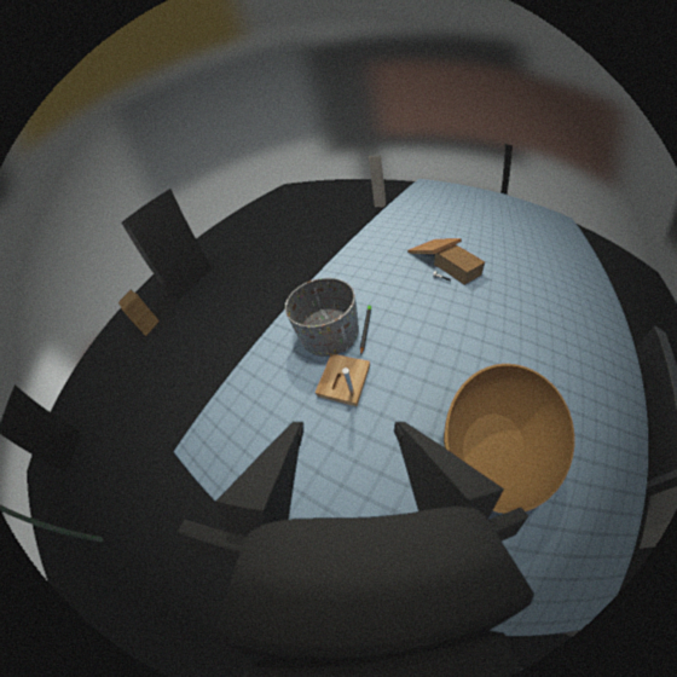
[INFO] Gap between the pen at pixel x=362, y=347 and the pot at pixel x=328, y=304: 0.7 cm
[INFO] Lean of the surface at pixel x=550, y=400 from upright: 17°
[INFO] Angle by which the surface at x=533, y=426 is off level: 50°
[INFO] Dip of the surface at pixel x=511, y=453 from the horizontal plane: 0°
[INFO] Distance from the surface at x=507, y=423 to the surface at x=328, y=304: 34.2 cm
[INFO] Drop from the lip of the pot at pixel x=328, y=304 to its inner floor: 6.5 cm
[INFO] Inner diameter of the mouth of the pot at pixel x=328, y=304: 10.1 cm
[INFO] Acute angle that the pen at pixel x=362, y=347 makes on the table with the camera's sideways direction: 78°
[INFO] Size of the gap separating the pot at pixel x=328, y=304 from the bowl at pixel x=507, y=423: 17.1 cm
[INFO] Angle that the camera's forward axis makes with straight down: 40°
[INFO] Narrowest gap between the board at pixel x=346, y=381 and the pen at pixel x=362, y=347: 1.2 cm
